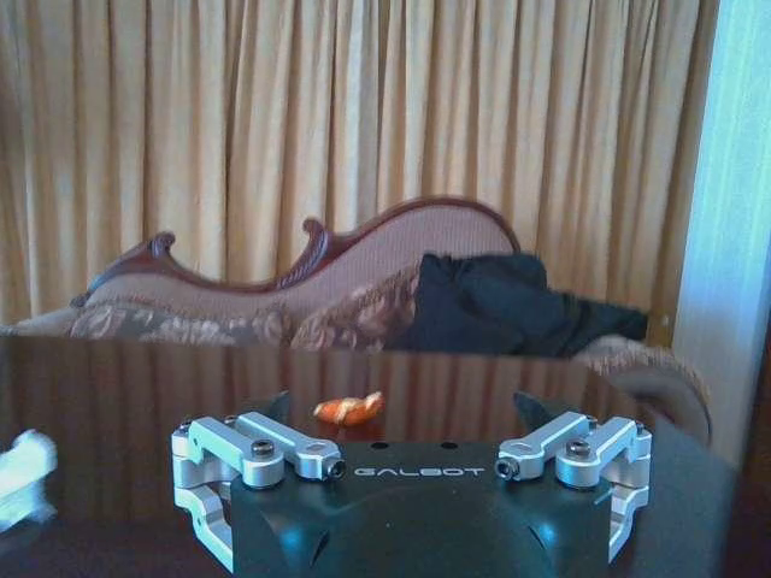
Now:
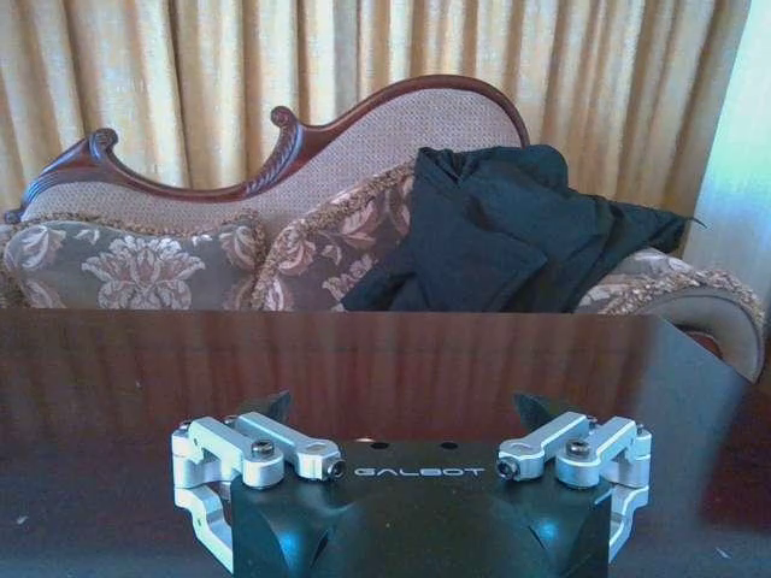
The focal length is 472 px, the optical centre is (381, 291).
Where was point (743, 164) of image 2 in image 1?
[710, 274]
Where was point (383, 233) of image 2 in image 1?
[393, 322]
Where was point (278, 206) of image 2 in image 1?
[304, 299]
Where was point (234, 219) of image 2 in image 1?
[265, 309]
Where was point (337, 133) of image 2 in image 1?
[357, 240]
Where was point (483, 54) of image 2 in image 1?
[483, 180]
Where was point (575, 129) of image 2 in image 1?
[565, 242]
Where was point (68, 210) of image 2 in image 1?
[128, 295]
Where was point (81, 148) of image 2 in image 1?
[144, 246]
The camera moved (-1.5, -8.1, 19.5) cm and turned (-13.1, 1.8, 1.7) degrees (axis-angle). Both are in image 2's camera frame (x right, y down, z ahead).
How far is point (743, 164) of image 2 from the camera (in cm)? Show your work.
Same point in image 1: (710, 274)
Lens distortion: small
Corrected for the turn = (710, 274) rotated by (13.1, -1.8, -1.7) degrees = (698, 155)
Parallax in x = 698 - 743 = -45 px
Pixels from centre = 698 - 381 = 317 px
Depth = (focal length × move right - pixels from centre × move ahead) / parallax = (472 × (-1.5) - 317 × 19.5) / (-45) = (-708 - 6181.5) / (-45) = -6889.5 / (-45) = 153.1 cm
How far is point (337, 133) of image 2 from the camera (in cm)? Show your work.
Same point in image 1: (357, 240)
Lens distortion: small
Corrected for the turn = (357, 240) rotated by (13.1, -1.8, -1.7) degrees = (337, 127)
Parallax in y = 127 - 133 = -6 px, too small to triangulate
Depth ≈ 148.1 cm
